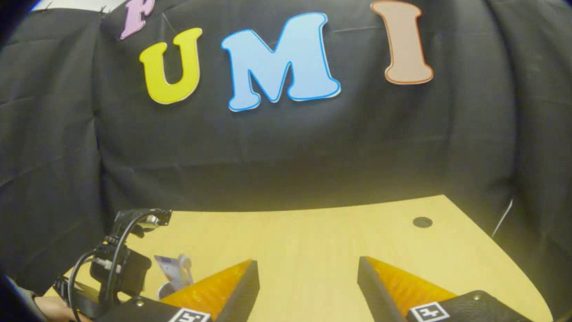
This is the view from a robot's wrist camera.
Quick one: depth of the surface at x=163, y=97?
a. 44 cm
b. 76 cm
b
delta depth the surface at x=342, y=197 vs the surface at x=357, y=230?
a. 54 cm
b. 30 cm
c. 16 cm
c
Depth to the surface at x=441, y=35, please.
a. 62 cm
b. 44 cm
b
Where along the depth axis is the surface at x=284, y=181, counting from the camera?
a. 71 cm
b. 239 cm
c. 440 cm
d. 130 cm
a
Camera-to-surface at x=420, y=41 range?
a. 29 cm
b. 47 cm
b
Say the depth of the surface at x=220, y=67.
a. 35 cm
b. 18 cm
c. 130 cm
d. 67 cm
d
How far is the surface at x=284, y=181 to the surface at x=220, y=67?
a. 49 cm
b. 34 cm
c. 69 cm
a
